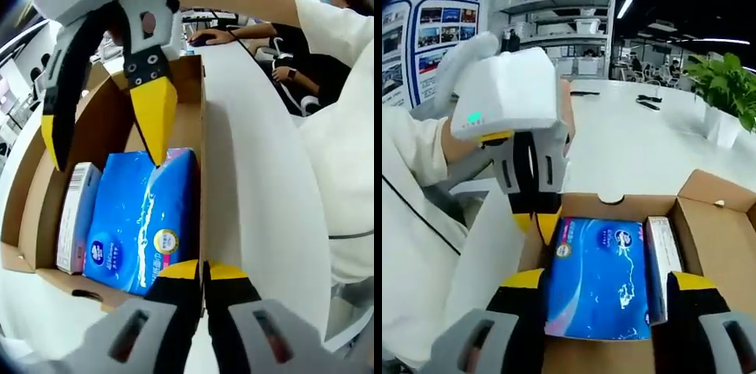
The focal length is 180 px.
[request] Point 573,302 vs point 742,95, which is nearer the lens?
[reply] point 573,302
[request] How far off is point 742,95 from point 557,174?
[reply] 58.6 centimetres
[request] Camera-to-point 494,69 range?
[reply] 8.4 centimetres
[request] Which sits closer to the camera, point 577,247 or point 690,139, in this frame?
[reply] point 577,247
